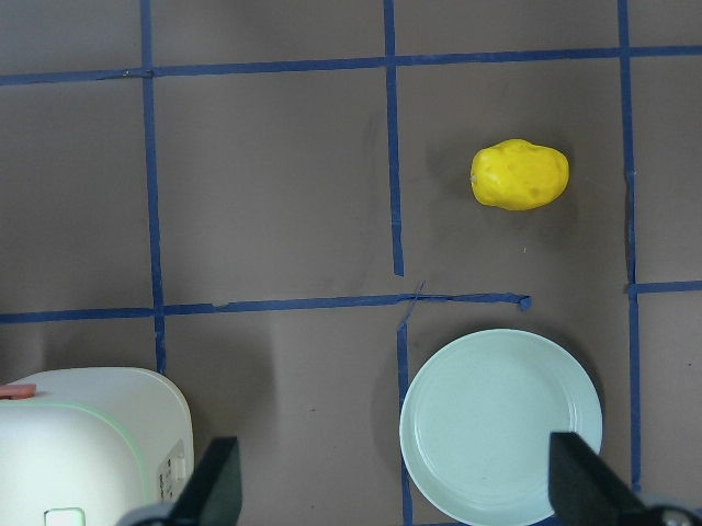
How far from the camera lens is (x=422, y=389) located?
50.5cm

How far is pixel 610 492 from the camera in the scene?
113mm

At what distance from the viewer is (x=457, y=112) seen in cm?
51.1

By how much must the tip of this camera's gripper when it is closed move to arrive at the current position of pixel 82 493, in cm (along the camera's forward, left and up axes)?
(17.7, 19.4, -9.7)

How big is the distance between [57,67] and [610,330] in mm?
621

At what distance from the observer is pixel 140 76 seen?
508 mm

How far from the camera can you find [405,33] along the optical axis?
508 millimetres

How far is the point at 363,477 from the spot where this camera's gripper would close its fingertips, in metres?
0.399

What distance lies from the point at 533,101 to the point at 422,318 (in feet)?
0.809

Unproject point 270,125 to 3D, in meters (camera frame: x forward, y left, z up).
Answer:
(0.510, 0.088, 0.135)

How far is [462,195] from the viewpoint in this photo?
20.24 inches

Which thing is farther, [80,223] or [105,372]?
[80,223]

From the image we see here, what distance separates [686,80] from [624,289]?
0.222 metres

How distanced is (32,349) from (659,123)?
680 millimetres

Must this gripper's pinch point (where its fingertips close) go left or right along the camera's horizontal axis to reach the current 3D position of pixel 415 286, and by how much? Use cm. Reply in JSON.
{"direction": "right", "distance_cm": 4.8}

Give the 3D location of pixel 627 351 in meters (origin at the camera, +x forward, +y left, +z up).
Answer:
(0.521, -0.278, -0.094)

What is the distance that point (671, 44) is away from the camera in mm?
511

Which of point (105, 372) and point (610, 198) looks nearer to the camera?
point (105, 372)

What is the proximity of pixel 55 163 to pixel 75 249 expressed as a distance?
89 mm

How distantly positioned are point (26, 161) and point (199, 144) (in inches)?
6.93

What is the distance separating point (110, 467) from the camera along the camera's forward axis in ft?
1.137

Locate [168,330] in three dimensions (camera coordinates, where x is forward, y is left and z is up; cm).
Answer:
(51.7, 19.3, -7.2)

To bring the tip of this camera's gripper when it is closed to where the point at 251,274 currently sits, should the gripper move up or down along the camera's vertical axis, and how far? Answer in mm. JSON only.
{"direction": "up", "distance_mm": 45}

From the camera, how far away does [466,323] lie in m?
0.519
